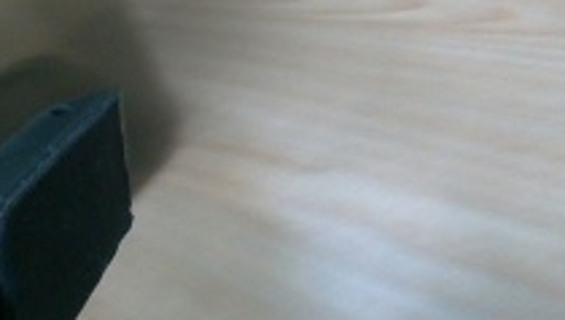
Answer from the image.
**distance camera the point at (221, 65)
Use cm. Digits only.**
25

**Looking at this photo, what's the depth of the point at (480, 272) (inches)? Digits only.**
6

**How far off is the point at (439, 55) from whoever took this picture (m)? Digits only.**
0.22

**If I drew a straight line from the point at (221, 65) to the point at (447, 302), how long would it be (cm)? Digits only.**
14

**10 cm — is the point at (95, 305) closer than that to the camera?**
no

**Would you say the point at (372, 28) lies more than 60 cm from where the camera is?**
no

